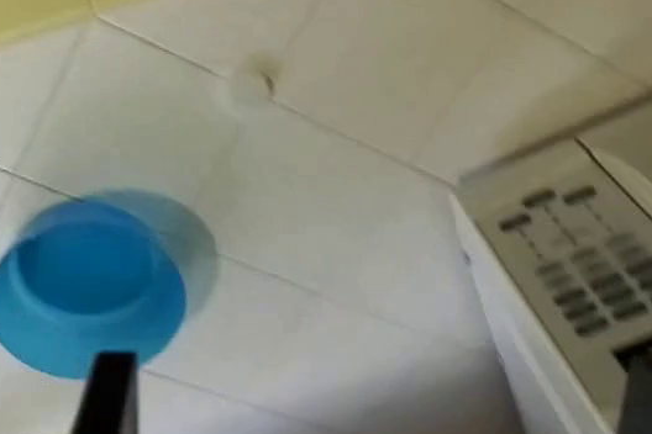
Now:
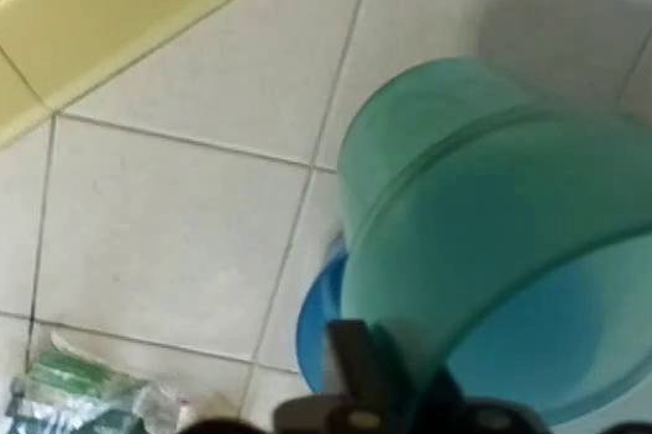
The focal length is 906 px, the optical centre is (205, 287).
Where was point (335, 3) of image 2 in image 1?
[46, 73]
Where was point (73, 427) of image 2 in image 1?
out of view
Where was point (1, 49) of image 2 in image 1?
out of view
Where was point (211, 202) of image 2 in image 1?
out of view
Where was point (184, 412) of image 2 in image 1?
out of view
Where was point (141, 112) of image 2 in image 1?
out of view
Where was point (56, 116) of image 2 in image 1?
out of view
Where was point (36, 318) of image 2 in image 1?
out of view
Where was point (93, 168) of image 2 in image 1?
out of view
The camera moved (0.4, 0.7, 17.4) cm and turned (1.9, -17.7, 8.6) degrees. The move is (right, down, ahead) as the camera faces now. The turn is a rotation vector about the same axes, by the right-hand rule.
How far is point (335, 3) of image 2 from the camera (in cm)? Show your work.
Same point in image 1: (46, 73)
Lens distortion: small
Without the rotation = (46, 73) rotated by (-1.9, 17.7, -8.6) degrees = (300, 112)
Shift in y = 112 - 3 = 109 px
Pixels from centre = 112 - 287 = -175 px
Depth = (focal length · move down - pixels from centre · move ahead) / shift = (906 · 0.7 - (-175) · 17.4) / 109 = (634.2 - (-3045)) / 109 = 3679.2 / 109 = 33.8 cm
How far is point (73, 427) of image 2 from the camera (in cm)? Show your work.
Same point in image 1: out of view, so can't triangulate
Estimated depth ≈ 44.5 cm
